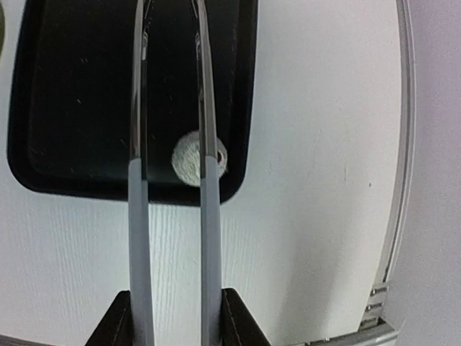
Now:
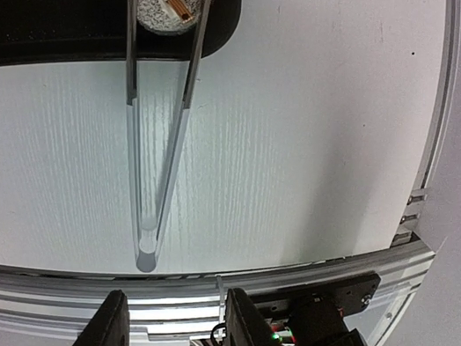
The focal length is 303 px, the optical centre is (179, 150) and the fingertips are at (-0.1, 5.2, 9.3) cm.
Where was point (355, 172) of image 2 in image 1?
[324, 276]
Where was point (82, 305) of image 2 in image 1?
out of view
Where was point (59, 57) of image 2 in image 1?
[117, 197]
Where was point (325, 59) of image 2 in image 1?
[302, 198]
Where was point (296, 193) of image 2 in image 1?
[277, 294]
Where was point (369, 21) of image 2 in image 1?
[336, 166]
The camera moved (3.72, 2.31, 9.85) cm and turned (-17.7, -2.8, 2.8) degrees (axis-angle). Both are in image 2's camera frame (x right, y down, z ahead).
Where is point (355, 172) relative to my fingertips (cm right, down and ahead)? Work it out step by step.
In image 1: (324, 276)
Lens distortion: too large to triangulate
Estimated depth ≈ 26.2 cm
Right of the camera ≈ 17.3 cm
Down from the camera ≈ 2.1 cm
Offset = (right, down, depth) − fingertips = (17.3, 2.1, 26.2) − (-0.1, 5.2, 9.3) = (17.4, -3.1, 16.9) cm
Between the fingers? no
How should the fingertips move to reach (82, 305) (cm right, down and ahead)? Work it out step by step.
In image 1: out of view, so can't triangulate
Estimated depth ≈ 30.1 cm
Right of the camera ≈ -11.0 cm
Down from the camera ≈ 17.7 cm
Offset = (right, down, depth) − fingertips = (-11.0, 17.7, 30.1) − (-0.1, 5.2, 9.3) = (-10.9, 12.5, 20.8) cm
Between the fingers? no
